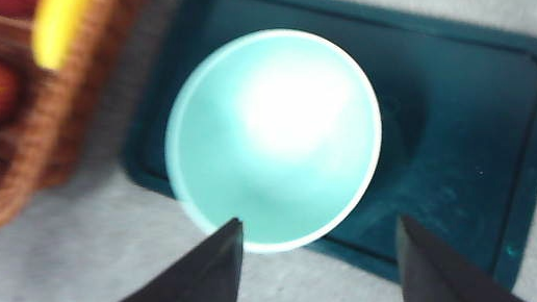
Question: lateral offset of the teal bowl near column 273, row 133 from the gripper fingers, in cm?
Answer: 3.0 centimetres to the left.

Question: Side offset from my fingertips to the dark tray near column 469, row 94, in cm?
Answer: 9.2 centimetres to the right.

Question: gripper pushed 30 centimetres where it points... still short of the dark tray? Reply YES or NO.
Answer: NO.

